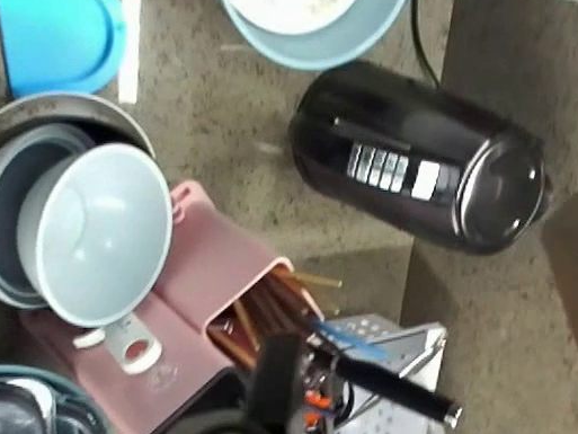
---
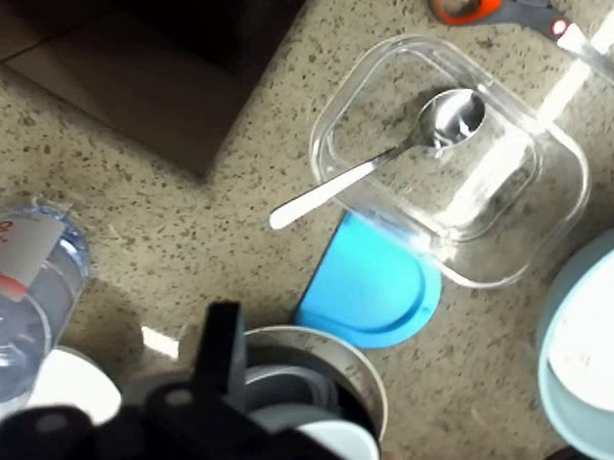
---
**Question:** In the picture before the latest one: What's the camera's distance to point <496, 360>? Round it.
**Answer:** About 94 cm from the camera.

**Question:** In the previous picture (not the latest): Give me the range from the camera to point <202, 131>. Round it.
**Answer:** The camera is 84 cm from point <202, 131>.

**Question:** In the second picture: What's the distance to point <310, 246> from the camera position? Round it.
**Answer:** I'd estimate 57 cm.

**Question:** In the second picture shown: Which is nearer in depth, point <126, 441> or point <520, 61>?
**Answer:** Should be point <126, 441>.

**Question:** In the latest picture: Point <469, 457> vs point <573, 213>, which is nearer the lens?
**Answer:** Point <573, 213> is the nearer one.

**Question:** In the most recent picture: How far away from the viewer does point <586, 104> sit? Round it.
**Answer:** It's 55 cm away.

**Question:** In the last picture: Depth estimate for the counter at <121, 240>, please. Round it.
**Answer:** Depth: 55 cm.

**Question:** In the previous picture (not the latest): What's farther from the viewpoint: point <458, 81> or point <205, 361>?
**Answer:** Point <458, 81> is the farther one.

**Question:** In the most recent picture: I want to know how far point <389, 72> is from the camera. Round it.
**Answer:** Its depth is about 52 cm.

